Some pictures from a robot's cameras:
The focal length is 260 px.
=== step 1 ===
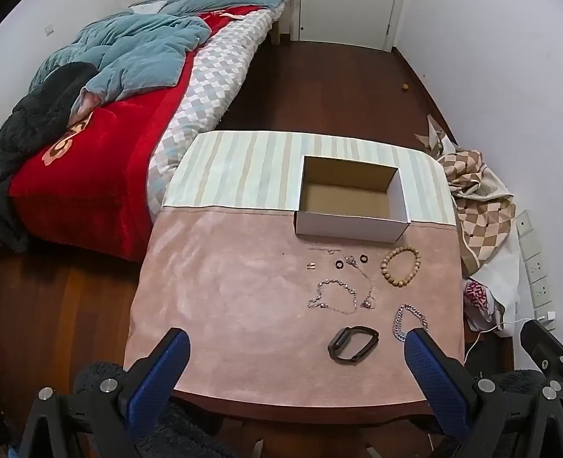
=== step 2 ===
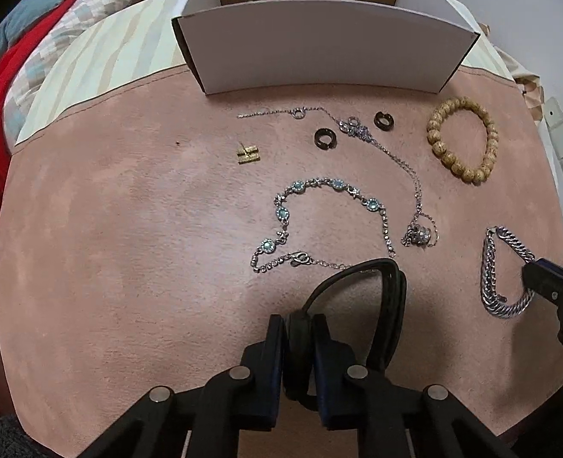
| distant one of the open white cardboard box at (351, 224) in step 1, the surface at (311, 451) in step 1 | surface at (311, 451) in step 1 |
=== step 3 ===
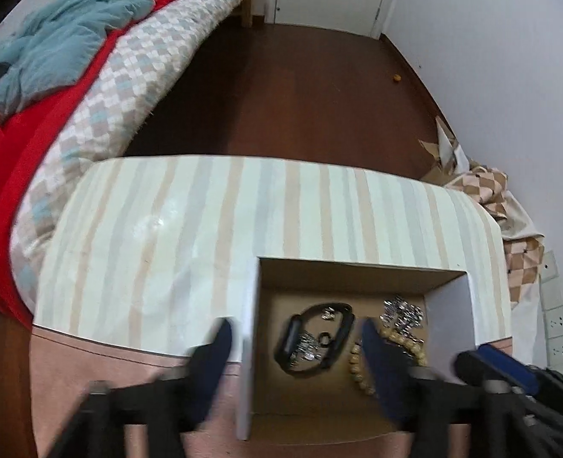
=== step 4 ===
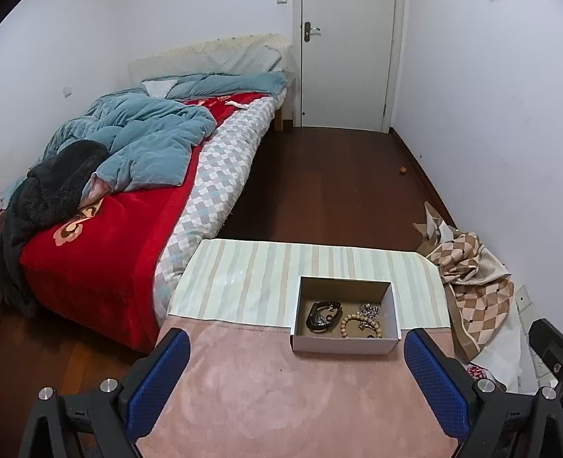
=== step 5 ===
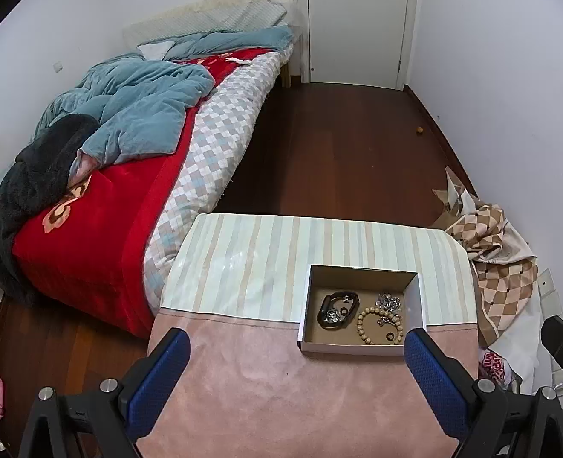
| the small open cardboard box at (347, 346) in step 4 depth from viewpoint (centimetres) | 39.7 |
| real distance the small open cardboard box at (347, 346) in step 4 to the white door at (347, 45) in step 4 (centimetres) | 235.3 |
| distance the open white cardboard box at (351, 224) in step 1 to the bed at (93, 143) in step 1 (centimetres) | 64.6 |
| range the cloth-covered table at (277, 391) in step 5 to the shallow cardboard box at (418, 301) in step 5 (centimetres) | 25.7 |
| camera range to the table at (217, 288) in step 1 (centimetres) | 40.4 |
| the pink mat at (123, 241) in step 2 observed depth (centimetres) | 14.2 |
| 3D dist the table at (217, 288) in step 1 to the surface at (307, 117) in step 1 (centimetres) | 118.6 |
